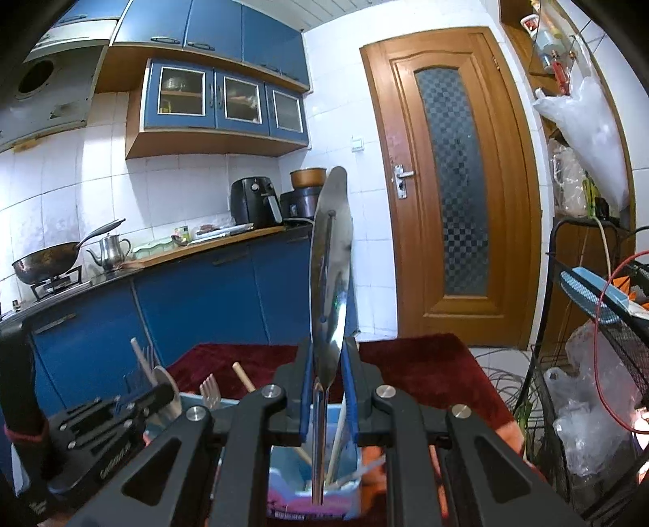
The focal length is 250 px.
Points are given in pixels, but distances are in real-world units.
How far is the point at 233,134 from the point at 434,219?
110.9 centimetres

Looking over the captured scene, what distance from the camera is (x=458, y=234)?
1.142 metres

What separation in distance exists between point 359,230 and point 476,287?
772mm

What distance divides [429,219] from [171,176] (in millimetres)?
1374

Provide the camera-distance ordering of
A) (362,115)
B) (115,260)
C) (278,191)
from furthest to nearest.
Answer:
(278,191), (362,115), (115,260)

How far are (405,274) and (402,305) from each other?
0.642ft

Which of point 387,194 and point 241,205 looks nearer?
point 241,205

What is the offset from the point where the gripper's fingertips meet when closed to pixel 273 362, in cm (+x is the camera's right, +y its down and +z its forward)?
(-9.4, 10.8, 29.6)

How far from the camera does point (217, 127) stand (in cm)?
91.9

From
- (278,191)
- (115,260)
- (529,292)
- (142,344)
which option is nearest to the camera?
(142,344)

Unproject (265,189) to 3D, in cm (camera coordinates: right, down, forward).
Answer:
(-30.5, -46.8, 118.0)

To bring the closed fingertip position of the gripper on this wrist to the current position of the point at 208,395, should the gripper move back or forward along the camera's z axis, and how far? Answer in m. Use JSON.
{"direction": "forward", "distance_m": 0.040}

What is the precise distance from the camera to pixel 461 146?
988 mm

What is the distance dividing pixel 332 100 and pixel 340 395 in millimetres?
1653

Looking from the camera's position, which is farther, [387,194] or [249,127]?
[387,194]

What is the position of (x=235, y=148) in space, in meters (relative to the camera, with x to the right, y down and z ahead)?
(-0.527, -0.780, 1.245)

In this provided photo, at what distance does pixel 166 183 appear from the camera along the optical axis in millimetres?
1025

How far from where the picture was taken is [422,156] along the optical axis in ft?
3.576

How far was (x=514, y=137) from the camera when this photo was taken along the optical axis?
817 millimetres

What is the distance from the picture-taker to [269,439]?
0.064 m

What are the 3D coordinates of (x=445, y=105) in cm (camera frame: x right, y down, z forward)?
(62.9, -92.0, 94.0)

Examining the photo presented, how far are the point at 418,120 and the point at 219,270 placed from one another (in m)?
1.188

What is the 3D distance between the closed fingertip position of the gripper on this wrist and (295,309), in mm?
1053

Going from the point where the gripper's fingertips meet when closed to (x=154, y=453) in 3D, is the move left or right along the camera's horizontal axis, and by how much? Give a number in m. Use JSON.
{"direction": "left", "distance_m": 0.049}

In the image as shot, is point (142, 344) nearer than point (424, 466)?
No

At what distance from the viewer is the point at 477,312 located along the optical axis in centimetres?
118.8

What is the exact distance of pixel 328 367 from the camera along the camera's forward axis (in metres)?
0.105
